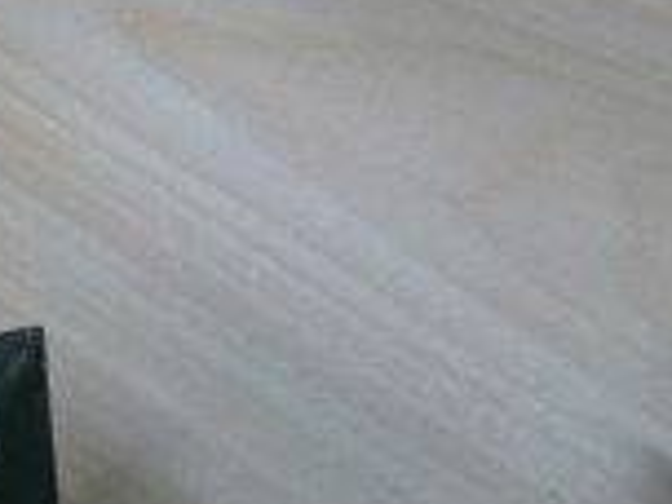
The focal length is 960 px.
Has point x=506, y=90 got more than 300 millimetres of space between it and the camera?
no
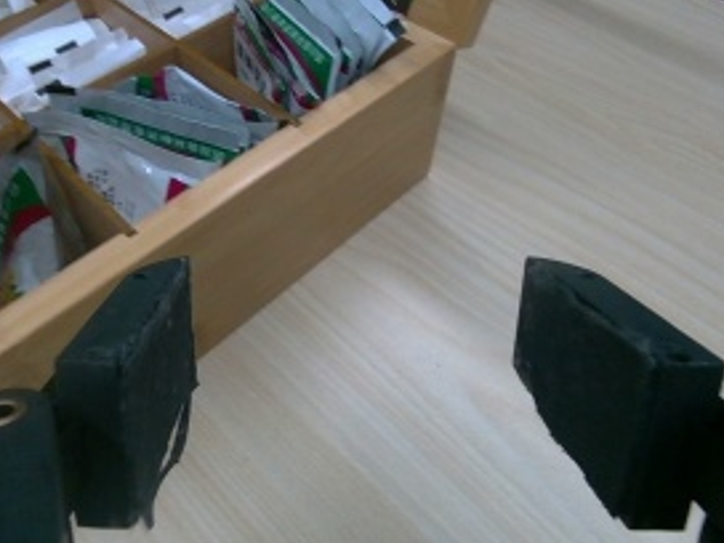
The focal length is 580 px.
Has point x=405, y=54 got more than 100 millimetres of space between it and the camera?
yes
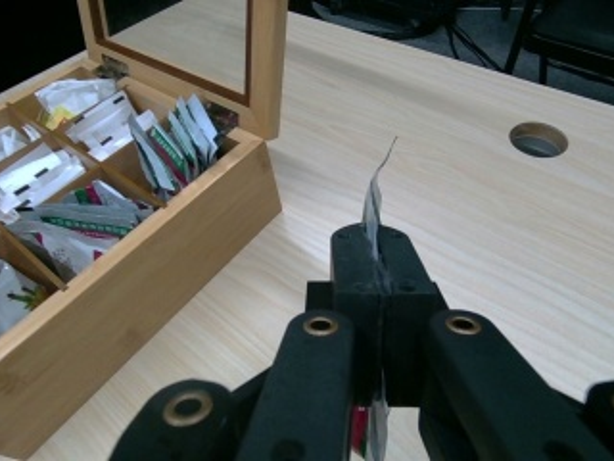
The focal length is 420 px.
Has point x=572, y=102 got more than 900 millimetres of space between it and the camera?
no
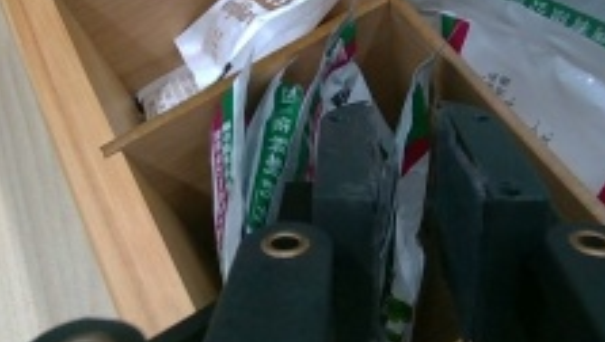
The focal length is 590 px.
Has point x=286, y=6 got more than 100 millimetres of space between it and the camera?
yes
